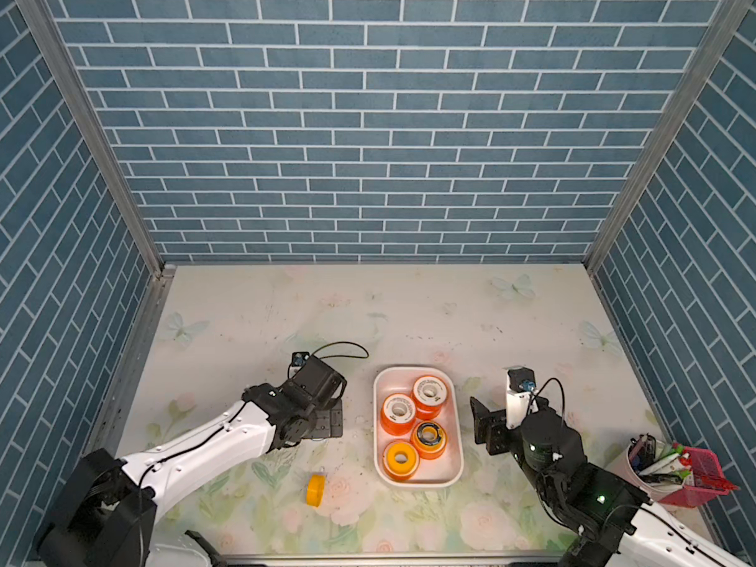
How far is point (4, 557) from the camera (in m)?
0.732
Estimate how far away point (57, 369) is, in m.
0.862
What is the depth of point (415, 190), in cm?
109.2
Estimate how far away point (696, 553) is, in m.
0.503
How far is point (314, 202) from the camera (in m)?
1.123
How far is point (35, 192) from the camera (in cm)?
80.2
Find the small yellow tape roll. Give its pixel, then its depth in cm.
(315, 492), 81.0 cm
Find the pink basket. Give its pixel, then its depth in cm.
(707, 477), 80.1 cm
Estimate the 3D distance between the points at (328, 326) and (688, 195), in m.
0.809
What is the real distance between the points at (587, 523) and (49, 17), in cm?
115.2
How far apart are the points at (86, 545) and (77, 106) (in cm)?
82.6
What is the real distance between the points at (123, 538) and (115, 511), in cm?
2.5
